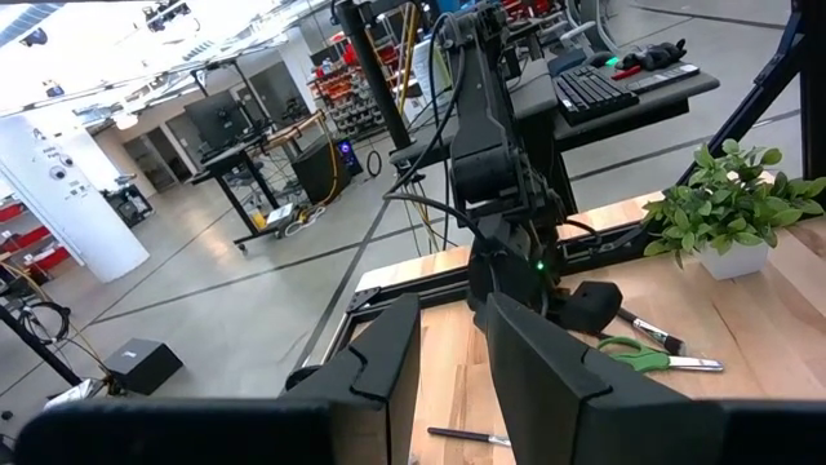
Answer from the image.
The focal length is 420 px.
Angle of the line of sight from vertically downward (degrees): 65
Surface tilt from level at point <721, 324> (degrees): 0
